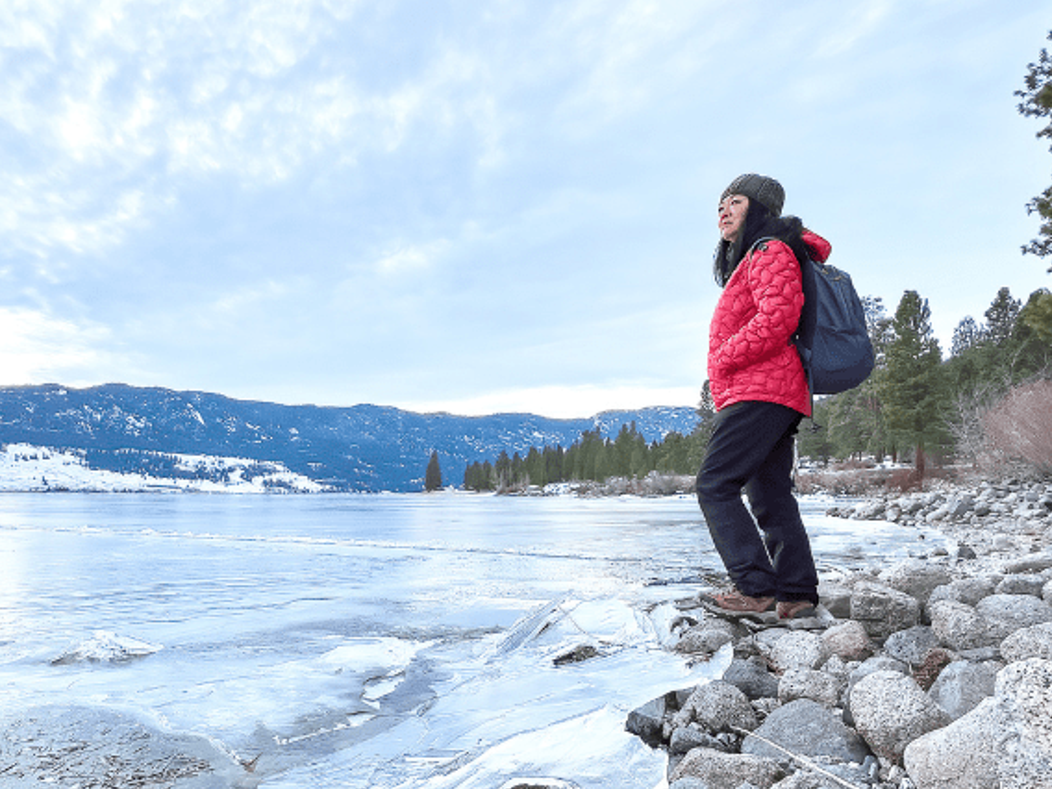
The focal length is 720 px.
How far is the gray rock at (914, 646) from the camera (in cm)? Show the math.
Edge pixels: (882, 646), (939, 645)
Actual span: about 23.7 cm
Span in pixels = sqrt((939 - 882)^2 + (646 - 645)^2) = 57 px
Distance from the camera = focal length * actual span / span in pixels = 720 * 23.7 / 57 = 299.4 cm
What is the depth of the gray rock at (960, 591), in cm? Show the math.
Edge pixels: (929, 596), (993, 591)
Actual span: about 31.5 cm
Span in pixels = sqrt((993 - 929)^2 + (596 - 591)^2) = 64 px
Distance from the camera = focal length * actual span / span in pixels = 720 * 31.5 / 64 = 354.4 cm
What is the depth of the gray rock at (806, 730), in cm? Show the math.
Edge pixels: (742, 745), (870, 753)
Actual span: about 39.5 cm
Span in pixels = sqrt((870 - 742)^2 + (753 - 745)^2) = 128 px
Distance from the camera = focal length * actual span / span in pixels = 720 * 39.5 / 128 = 222.2 cm
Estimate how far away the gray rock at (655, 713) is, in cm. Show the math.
Edge pixels: (685, 688), (655, 746)
Actual span: about 22.5 cm
Span in pixels = sqrt((685 - 655)^2 + (746 - 688)^2) = 65 px
Distance from the camera = focal length * actual span / span in pixels = 720 * 22.5 / 65 = 249.2 cm
